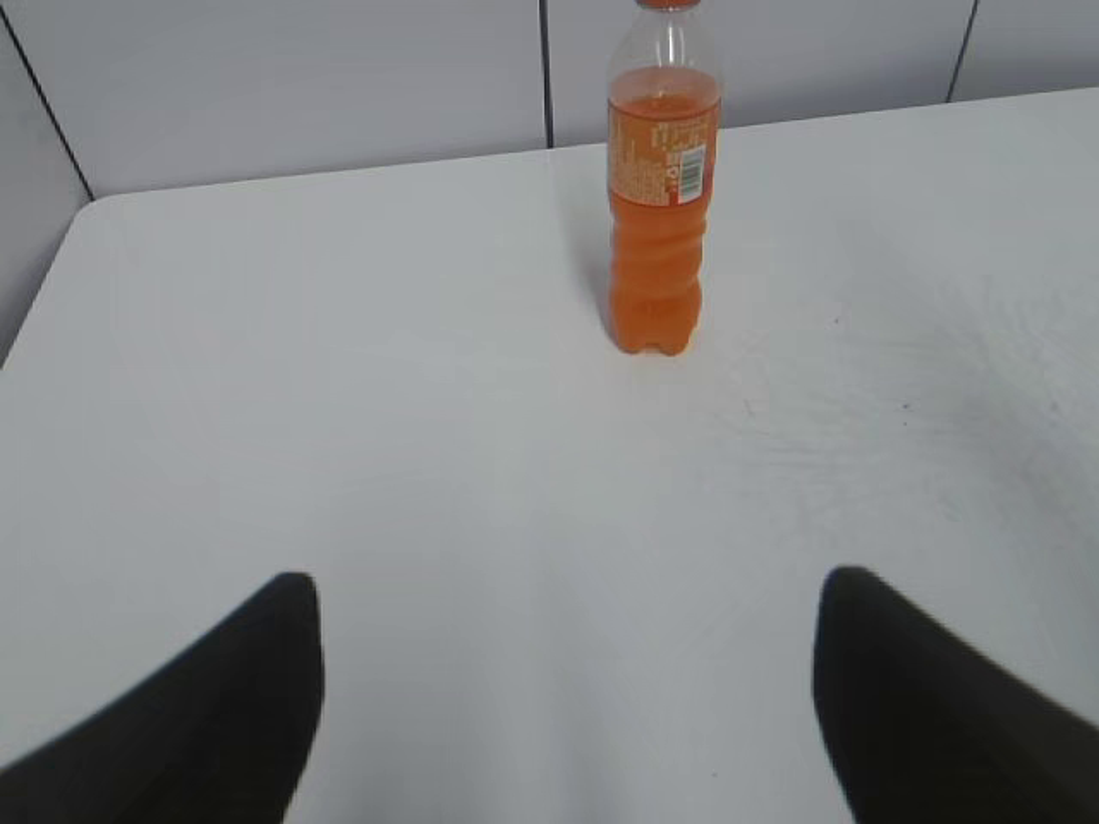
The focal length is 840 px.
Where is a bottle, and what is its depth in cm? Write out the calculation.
Position in the image: (665, 72)
Opposite edges: (608, 177), (711, 177)
Span in the image = 711 - 608 = 103 px
True span ≈ 5.7 cm
Depth = focal length * true span / span in the image = 840 * 5.7 / 103 = 46.5 cm
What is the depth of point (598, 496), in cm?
44.9
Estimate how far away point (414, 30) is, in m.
0.682
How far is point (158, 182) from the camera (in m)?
0.735
